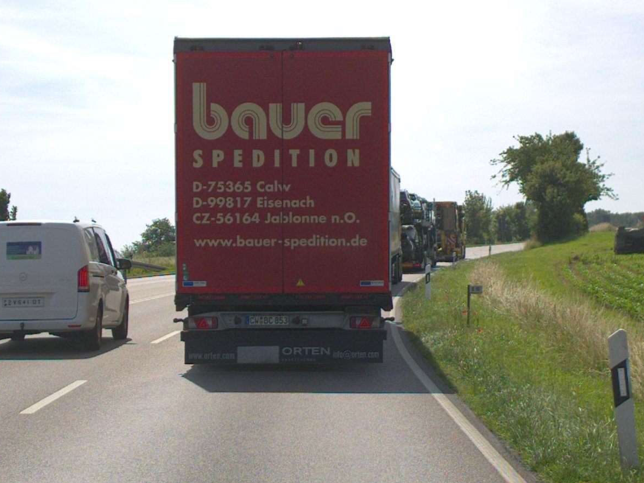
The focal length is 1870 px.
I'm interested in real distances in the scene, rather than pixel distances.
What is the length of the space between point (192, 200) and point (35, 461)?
28.6 feet

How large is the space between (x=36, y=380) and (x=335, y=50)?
16.7 ft

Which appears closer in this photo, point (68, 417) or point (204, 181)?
point (68, 417)

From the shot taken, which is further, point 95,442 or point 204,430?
point 204,430

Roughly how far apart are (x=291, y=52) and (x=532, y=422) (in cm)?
795

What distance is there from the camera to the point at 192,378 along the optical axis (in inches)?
831

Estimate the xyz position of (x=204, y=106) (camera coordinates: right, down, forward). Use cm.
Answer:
(-136, -154, 2164)

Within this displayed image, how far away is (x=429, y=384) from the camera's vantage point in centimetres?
2034

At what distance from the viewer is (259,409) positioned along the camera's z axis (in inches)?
679

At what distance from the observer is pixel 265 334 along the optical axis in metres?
24.0

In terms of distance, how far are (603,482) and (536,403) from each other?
4367 mm

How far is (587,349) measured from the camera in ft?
83.7

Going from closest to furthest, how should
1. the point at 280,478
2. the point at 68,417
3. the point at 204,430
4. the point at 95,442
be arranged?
the point at 280,478 → the point at 95,442 → the point at 204,430 → the point at 68,417

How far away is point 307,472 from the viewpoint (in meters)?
12.6

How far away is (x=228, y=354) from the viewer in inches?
856

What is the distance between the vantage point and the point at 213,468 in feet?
41.6

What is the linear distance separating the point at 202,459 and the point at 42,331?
11.8 meters

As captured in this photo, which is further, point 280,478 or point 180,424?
point 180,424

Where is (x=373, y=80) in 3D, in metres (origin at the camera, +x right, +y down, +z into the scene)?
(0.59, -1.83, 21.59)

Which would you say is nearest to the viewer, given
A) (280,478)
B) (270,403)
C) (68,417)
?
(280,478)

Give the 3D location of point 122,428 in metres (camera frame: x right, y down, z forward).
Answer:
(-1.66, 1.54, 15.48)

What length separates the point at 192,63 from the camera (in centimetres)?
2158

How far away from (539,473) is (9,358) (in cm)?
1364
